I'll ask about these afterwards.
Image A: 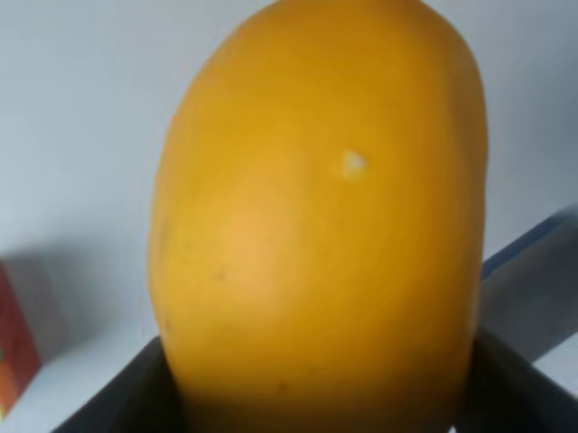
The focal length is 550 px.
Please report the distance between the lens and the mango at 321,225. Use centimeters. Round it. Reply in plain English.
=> Estimated at 7 centimetres.
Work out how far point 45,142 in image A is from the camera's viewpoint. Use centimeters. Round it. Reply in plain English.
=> Roughly 25 centimetres from the viewpoint.
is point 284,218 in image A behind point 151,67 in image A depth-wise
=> no
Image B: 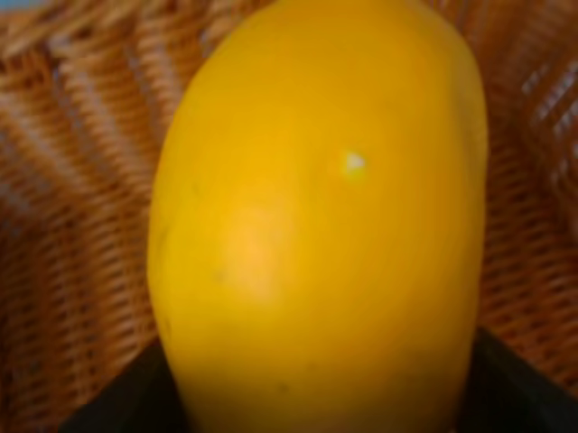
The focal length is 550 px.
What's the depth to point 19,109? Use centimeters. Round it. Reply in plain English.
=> Its depth is about 20 centimetres.
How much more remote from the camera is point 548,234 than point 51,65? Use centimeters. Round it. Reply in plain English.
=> Estimated 4 centimetres.
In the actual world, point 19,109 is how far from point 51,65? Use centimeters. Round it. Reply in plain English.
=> Estimated: 2 centimetres.
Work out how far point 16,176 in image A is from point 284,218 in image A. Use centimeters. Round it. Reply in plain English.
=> Best guess: 22 centimetres.
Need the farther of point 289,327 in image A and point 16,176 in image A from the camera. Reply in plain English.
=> Point 16,176 in image A is farther.
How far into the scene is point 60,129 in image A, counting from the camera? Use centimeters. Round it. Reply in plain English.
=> 25 centimetres or so.
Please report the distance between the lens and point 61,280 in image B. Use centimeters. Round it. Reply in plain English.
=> Depth: 22 centimetres.
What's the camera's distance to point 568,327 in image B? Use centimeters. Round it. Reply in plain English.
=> I'd say 21 centimetres.
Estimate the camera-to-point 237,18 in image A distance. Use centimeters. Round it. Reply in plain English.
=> It's about 26 centimetres away.
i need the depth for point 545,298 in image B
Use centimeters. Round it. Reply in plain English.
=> 22 centimetres, roughly.
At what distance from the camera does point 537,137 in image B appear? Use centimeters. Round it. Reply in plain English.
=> Depth: 23 centimetres.
